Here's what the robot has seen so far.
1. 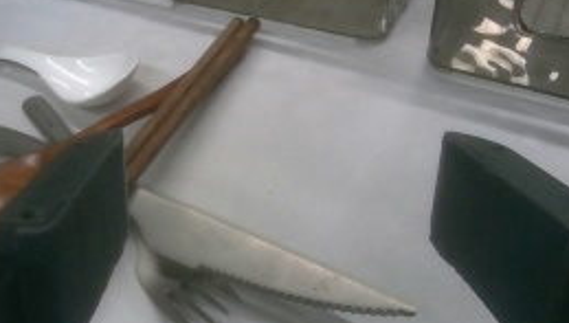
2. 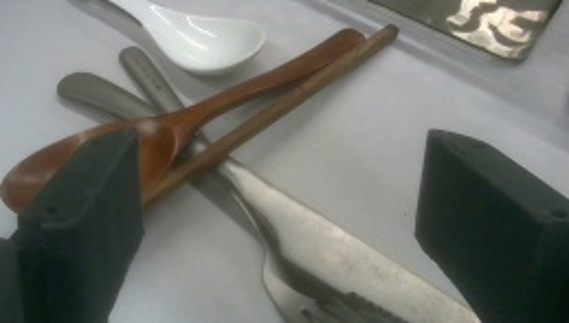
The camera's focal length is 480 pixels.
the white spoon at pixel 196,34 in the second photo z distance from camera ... 23 cm
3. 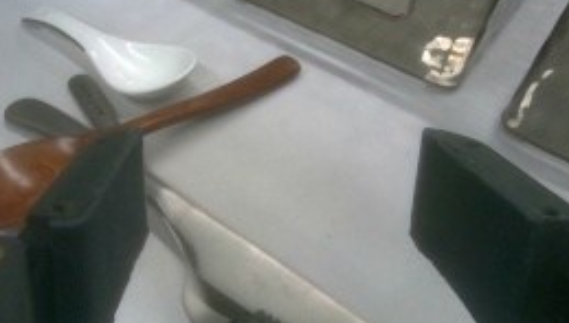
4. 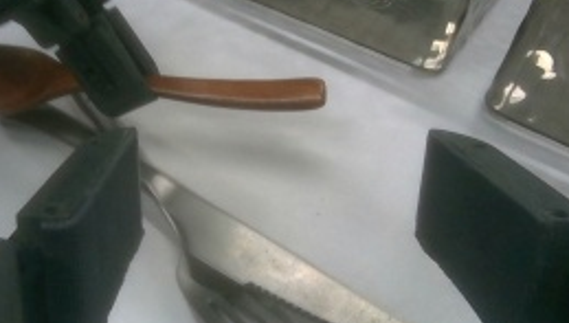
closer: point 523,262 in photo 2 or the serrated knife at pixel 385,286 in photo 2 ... point 523,262 in photo 2
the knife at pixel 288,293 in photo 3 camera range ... 17 cm
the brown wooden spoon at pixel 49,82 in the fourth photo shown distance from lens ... 20 cm
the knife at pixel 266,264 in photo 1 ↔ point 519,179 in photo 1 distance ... 10 cm
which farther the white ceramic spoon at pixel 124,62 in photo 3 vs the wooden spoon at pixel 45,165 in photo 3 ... the white ceramic spoon
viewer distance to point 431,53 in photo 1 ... 24 cm
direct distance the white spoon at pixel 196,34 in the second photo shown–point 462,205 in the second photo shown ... 18 cm
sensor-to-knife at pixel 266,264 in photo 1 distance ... 16 cm
